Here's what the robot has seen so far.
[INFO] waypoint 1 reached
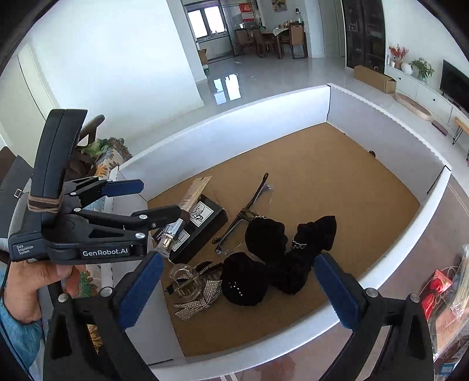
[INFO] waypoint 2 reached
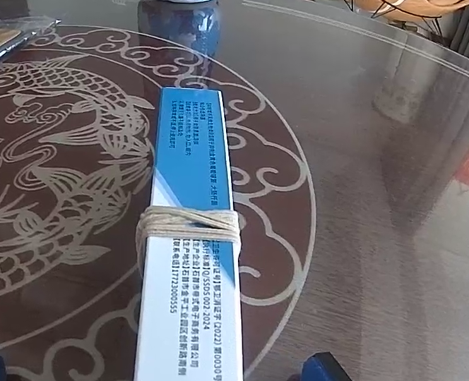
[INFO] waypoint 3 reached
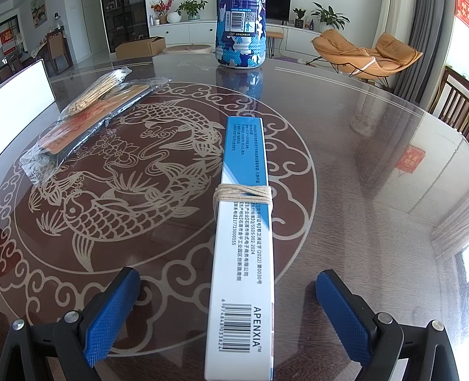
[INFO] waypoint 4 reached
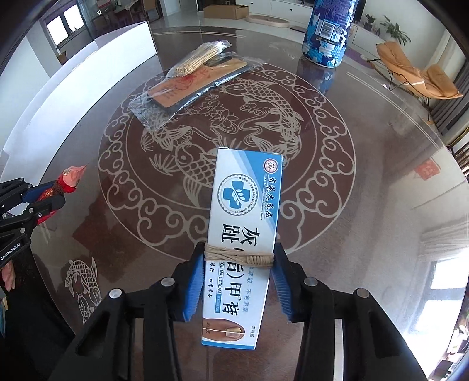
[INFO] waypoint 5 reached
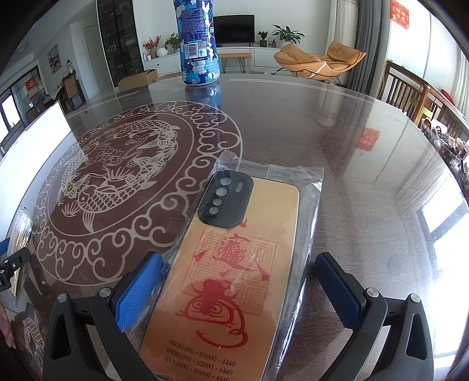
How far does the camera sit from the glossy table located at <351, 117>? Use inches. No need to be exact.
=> 10 inches
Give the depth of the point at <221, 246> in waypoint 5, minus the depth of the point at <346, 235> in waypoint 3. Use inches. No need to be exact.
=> -1 inch
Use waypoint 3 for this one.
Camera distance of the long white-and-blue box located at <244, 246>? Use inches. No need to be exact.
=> 3 inches
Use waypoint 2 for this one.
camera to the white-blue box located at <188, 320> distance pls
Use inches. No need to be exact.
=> 3 inches
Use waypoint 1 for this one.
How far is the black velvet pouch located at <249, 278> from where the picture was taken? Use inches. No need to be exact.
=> 7 inches
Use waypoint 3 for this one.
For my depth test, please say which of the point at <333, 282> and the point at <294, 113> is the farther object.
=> the point at <294, 113>
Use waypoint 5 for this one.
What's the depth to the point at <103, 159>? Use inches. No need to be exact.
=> 8 inches
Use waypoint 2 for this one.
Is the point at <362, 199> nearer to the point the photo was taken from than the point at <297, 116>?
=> yes
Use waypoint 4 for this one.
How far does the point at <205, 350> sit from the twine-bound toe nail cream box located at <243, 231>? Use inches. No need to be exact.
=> 5 inches
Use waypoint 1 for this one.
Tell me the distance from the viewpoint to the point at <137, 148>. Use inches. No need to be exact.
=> 64 inches
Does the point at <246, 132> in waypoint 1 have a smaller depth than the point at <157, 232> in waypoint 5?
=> no
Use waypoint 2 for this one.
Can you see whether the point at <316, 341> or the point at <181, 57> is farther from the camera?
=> the point at <181, 57>
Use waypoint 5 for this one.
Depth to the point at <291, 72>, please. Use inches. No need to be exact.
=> 54 inches
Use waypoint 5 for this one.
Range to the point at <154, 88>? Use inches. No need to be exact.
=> 15 inches
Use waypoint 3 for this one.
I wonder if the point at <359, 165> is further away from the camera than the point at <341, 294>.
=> yes
